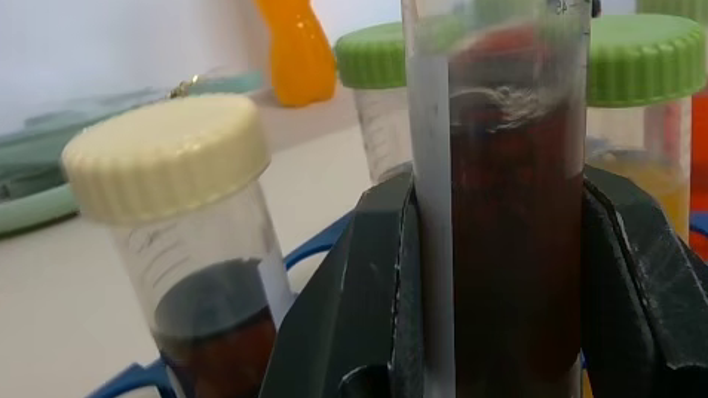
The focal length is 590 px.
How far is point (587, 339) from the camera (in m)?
0.082
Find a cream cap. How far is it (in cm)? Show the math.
Location: (162, 159)
Opposite edges: (72, 186), (261, 131)
Apparent size = √((261 - 72)² + (186 - 131)²) = 197 px
Real size ≈ 3.5 cm
Depth = focal length · real size / apparent size = 590 · 3.5 / 197 = 10.5 cm
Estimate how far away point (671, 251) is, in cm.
6.9
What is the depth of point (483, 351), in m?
0.079
